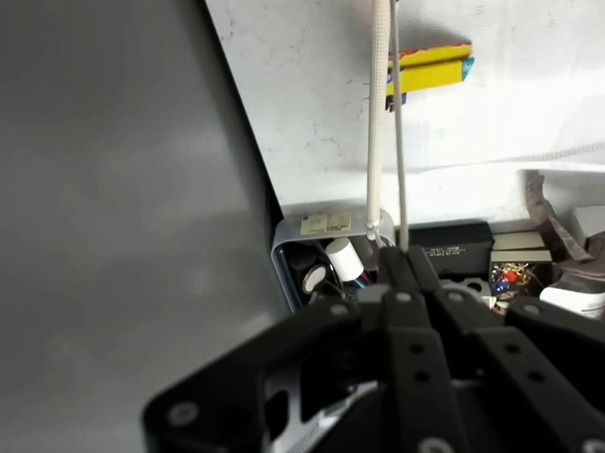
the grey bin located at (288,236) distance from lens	22.7 inches.
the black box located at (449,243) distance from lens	22.2 inches.
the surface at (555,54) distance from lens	16.7 inches.
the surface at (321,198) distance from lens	22.8 inches.
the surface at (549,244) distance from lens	21.7 inches.
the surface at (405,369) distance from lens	3.6 inches.
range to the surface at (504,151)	19.9 inches.
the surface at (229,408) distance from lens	3.5 inches.
